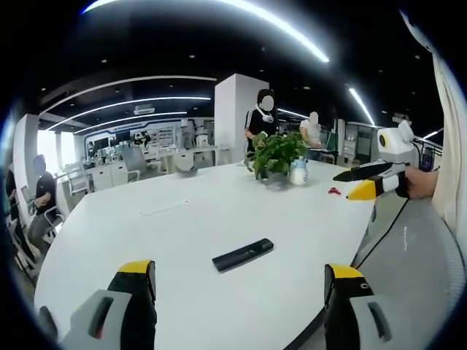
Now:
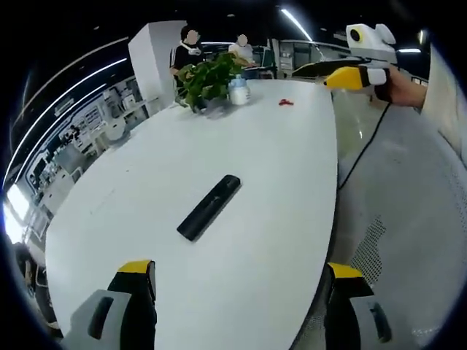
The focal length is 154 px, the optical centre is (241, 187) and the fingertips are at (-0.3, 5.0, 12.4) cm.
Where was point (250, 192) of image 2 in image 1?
[279, 256]
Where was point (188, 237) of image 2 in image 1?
[218, 268]
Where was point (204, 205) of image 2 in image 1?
[239, 253]
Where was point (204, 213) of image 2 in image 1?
[237, 258]
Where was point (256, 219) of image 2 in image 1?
[274, 275]
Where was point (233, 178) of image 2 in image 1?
[268, 242]
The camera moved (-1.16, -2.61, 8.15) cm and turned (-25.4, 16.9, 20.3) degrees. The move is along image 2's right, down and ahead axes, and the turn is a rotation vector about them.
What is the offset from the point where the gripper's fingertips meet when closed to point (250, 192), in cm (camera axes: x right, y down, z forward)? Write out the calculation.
In image 1: (279, 256)
Lens distortion: too large to triangulate
Estimated depth ≈ 29.2 cm
Right of the camera = (x - centre x) * depth / focal length = (250 - 241) * 29.2 / 154 = 1.7 cm
Down from the camera = (y - centre y) * depth / focal length = (192 - 187) * 29.2 / 154 = 0.9 cm
From the fingertips = (right, down, depth) - fingertips = (1.7, 0.9, 29.2) - (-0.3, 5.0, 12.4) = (2.0, -4.1, 16.8) cm
Would closing now pinch that exact spot? no
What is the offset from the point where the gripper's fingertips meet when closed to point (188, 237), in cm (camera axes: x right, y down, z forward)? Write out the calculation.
In image 1: (218, 268)
Lens distortion: too large to triangulate
Estimated depth ≈ 23.2 cm
Right of the camera ≈ -8.6 cm
Down from the camera ≈ 8.1 cm
From the fingertips = (right, down, depth) - fingertips = (-8.6, 8.1, 23.2) - (-0.3, 5.0, 12.4) = (-8.3, 3.1, 10.8) cm
Would closing now pinch that exact spot? no
